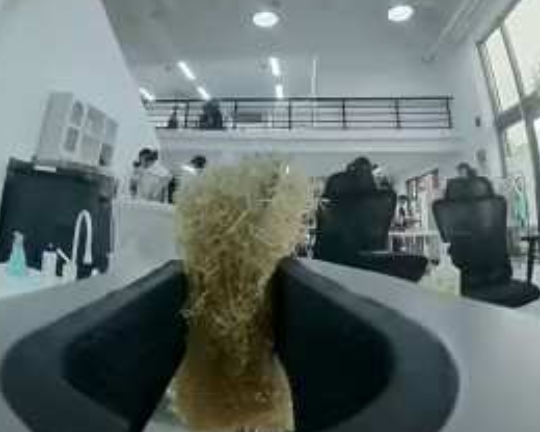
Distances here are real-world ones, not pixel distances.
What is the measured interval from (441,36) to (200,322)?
7.232 meters

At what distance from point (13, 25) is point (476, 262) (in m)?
3.130

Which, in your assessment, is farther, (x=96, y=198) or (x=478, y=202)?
(x=478, y=202)

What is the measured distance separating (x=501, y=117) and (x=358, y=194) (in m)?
5.050

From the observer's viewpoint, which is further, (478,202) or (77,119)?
(77,119)

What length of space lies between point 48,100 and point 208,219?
3.342 meters

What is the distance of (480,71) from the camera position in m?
5.182

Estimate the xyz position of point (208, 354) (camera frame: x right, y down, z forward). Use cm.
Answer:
(-2.1, 5.0, 11.5)

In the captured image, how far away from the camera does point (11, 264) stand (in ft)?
3.852

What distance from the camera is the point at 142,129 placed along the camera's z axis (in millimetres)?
4430

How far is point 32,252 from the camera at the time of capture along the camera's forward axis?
1424 mm

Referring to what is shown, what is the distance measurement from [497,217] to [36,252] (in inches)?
107.45

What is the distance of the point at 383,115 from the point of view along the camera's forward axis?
6.373 m

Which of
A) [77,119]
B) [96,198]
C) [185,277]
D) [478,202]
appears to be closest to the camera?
[185,277]

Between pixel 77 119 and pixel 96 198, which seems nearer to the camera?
pixel 96 198

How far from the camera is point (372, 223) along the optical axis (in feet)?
5.733

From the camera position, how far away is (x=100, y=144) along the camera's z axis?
10.557 ft

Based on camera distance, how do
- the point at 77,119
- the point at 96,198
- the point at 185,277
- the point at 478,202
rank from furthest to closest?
the point at 77,119 > the point at 478,202 > the point at 96,198 > the point at 185,277

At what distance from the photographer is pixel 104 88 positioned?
3301 millimetres

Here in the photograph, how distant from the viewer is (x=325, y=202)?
1.952 m

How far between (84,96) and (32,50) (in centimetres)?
179.1

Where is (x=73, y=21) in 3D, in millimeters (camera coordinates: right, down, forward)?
(-2132, -1949, 2508)

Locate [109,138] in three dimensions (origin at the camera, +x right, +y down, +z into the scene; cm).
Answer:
(-191.1, -83.3, 336.3)
